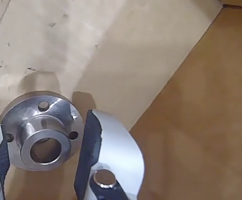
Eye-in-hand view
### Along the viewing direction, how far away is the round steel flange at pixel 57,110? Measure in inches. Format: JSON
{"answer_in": 4.9}

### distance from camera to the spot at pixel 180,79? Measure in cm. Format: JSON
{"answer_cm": 15.9}

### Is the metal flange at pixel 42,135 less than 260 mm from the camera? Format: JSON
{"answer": true}

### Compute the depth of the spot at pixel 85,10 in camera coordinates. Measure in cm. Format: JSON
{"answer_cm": 12.2}

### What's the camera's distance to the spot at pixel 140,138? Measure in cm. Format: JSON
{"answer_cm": 16.0}

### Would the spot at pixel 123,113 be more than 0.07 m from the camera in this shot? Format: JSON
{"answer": true}

